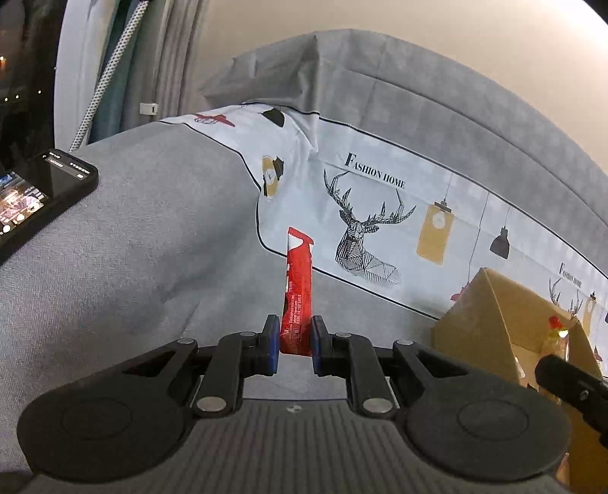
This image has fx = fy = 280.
The scene depth at the long red snack stick located at <297, 289> is 167 millimeters.
The scene depth at the deer located at <364, 228> is 510 millimeters.
The scene depth at pixel <415, 174> is 516 millimeters.
The scene depth at pixel <507, 263> is 495 millimeters.
The scene depth at pixel <260, 236> is 431 millimeters.
The scene depth at pixel <418, 284> is 471 millimeters.
Along the camera's viewing axis, pixel <326, 164> is 535 millimeters out.
By my estimate, pixel <399, 132> is 510 millimeters from the camera.
